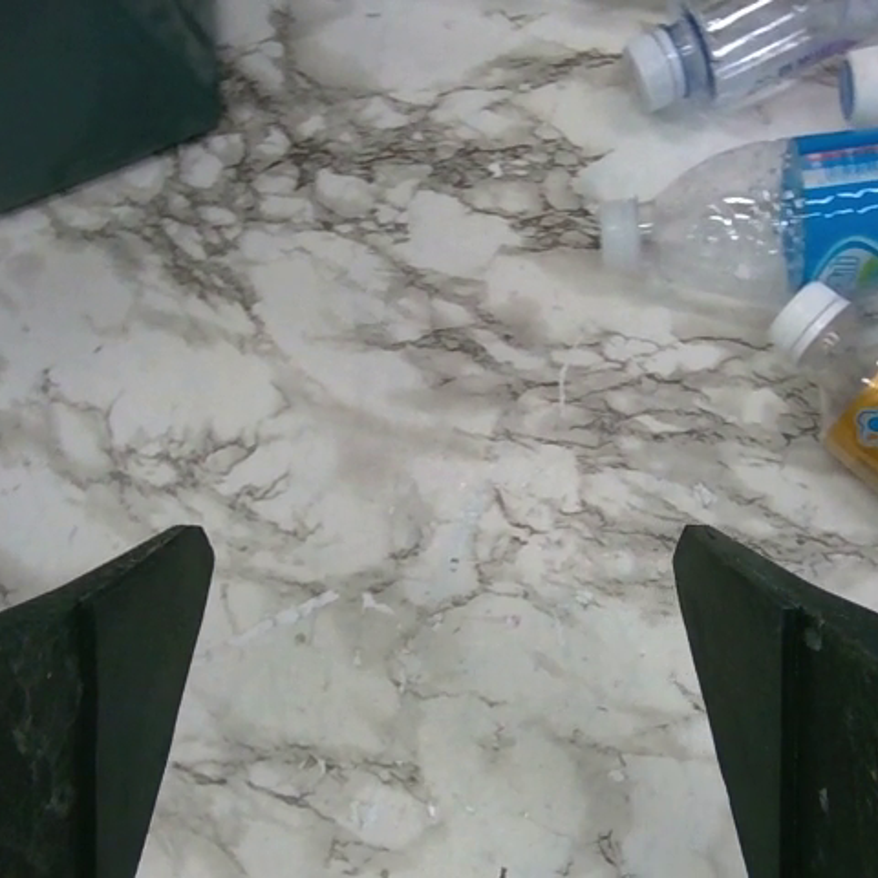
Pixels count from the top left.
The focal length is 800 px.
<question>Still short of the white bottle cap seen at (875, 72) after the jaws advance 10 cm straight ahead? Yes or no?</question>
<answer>yes</answer>
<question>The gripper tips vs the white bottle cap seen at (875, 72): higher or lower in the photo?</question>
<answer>lower</answer>
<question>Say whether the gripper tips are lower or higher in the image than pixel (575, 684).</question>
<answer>higher</answer>
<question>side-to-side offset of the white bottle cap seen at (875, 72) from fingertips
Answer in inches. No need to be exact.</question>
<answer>right by 7 in</answer>
